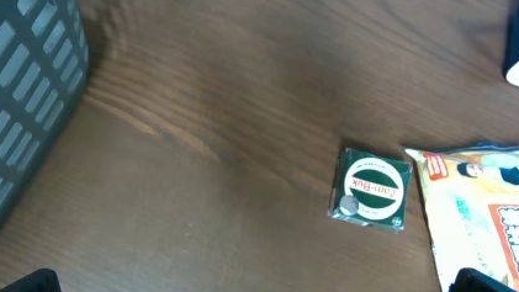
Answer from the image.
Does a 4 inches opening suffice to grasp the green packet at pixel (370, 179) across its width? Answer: Yes.
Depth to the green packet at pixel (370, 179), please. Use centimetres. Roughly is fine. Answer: From the viewpoint of this photo, the green packet at pixel (370, 179) is 36 centimetres away.
